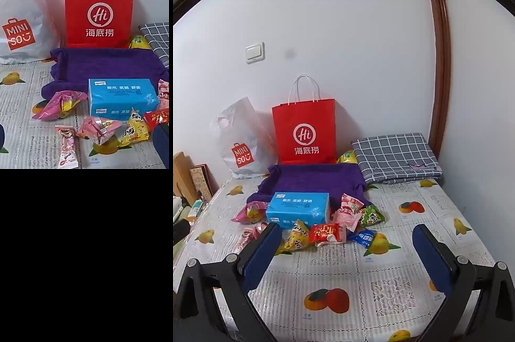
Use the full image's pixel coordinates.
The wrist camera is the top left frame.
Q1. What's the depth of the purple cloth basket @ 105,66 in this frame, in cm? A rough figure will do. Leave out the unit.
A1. 57

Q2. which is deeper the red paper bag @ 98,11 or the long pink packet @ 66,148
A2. red paper bag

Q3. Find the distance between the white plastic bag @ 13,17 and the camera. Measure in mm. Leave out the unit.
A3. 495

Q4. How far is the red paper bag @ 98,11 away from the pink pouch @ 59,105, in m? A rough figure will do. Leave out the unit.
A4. 0.34

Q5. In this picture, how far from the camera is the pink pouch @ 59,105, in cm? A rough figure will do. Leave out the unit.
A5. 36

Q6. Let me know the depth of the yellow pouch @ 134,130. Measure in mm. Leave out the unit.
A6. 316

